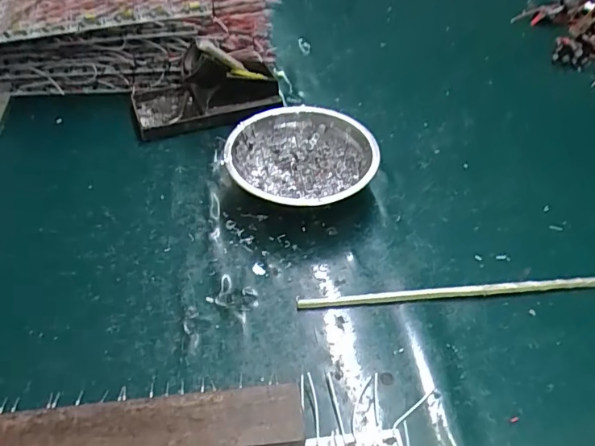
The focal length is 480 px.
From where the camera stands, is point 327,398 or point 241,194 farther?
point 241,194

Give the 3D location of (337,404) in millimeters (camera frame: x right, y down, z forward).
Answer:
(24, 111, 292)

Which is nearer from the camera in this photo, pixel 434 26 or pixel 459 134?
pixel 459 134

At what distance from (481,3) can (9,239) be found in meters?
0.726

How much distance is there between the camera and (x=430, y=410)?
0.943 feet

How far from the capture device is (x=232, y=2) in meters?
0.540

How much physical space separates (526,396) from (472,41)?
446mm

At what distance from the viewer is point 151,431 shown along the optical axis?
0.869 feet

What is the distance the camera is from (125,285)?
361mm

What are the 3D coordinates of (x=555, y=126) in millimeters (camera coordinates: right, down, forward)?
(268, -100, 496)

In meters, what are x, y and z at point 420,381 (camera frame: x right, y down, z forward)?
(0.077, 0.100, 0.301)

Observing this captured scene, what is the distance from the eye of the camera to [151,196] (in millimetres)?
430

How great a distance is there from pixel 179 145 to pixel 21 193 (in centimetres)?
29.4

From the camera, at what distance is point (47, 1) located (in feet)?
2.071

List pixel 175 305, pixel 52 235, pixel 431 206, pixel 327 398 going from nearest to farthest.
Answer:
1. pixel 327 398
2. pixel 175 305
3. pixel 431 206
4. pixel 52 235

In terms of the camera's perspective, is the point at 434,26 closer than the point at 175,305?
No

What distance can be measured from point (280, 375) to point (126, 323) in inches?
4.51

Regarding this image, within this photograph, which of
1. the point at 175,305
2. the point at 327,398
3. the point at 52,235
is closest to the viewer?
the point at 327,398

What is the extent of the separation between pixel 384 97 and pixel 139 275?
1.026ft

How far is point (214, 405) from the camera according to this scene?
27.6 cm

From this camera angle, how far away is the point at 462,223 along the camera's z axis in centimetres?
39.5

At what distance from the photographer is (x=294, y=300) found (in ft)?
1.137

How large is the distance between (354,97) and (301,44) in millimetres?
113
